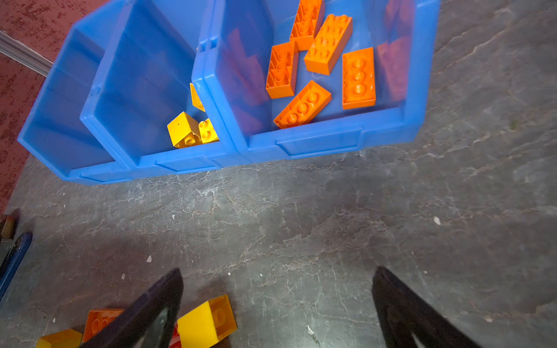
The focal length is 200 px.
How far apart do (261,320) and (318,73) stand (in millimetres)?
263

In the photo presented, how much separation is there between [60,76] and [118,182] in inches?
6.91

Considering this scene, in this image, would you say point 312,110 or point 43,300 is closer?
point 312,110

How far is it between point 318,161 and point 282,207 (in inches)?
2.48

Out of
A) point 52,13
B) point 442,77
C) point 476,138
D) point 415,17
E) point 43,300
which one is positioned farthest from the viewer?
point 52,13

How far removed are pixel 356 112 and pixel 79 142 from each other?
419 millimetres

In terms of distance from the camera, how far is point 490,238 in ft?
0.48

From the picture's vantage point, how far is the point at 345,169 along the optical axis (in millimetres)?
203

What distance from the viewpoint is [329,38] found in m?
0.23

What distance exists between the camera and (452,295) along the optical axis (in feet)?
0.48

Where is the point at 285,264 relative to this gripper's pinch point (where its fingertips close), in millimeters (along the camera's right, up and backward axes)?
(11, -40, -102)

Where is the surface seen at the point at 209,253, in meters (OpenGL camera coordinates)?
(-0.077, -0.094, -0.230)

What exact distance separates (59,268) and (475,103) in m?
0.60

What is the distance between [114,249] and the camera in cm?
29.0

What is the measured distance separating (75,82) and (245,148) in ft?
1.14

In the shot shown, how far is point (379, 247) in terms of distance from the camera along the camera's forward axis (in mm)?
172

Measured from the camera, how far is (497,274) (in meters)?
0.14

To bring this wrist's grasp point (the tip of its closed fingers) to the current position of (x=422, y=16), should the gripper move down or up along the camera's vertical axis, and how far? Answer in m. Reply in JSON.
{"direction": "up", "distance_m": 0.127}

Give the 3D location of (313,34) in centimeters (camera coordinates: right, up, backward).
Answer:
(4.6, 15.4, -24.0)

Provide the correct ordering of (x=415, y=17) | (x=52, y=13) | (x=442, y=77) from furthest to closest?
(x=52, y=13) → (x=442, y=77) → (x=415, y=17)

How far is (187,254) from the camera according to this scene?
9.50 inches

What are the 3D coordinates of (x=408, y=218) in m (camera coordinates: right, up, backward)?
(0.116, -0.041, -0.170)

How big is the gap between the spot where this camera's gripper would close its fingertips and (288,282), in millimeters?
110

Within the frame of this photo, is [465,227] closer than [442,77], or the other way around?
[465,227]

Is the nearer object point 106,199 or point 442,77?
point 442,77

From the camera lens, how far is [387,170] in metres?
0.19

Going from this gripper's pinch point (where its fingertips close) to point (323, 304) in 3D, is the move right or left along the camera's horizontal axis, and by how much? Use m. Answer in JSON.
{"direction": "right", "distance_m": 0.044}
